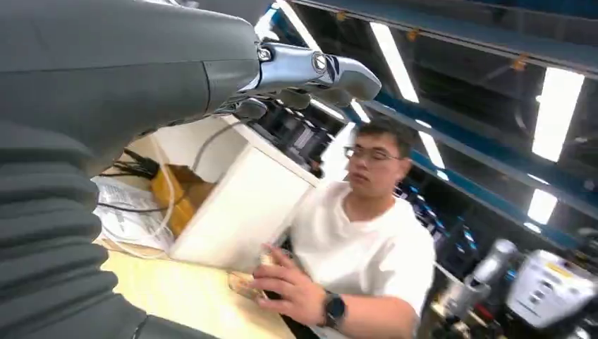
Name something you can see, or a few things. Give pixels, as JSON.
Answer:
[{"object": "card", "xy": [242, 283]}]

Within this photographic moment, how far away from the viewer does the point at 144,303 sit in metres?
0.380

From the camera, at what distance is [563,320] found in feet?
4.567

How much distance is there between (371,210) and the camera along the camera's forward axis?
29.16 inches

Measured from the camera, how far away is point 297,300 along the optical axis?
0.493 metres
